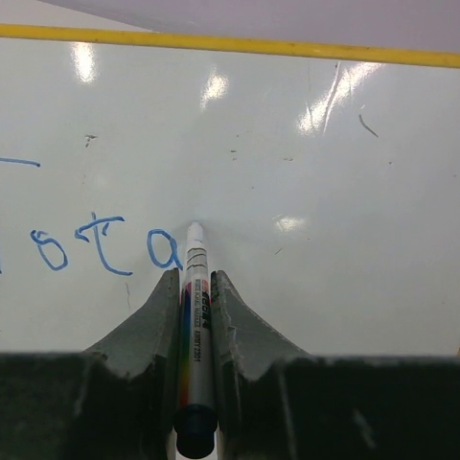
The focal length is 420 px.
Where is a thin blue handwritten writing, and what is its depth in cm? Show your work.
Pixel: (37, 234)
Edges: (39, 231), (62, 268)
Span in the image = sqrt((62 - 39)**2 + (268 - 231)**2) = 44 px
Actual span ~ 2.4 cm
Depth = focal length * actual span / span in the image = 420 * 2.4 / 44 = 22.9 cm
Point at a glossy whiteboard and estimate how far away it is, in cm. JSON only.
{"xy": [43, 150], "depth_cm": 21.0}
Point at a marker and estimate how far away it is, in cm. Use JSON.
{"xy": [195, 416], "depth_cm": 8.2}
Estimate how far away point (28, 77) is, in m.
0.197
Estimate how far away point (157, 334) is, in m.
0.088
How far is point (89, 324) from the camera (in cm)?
24.6
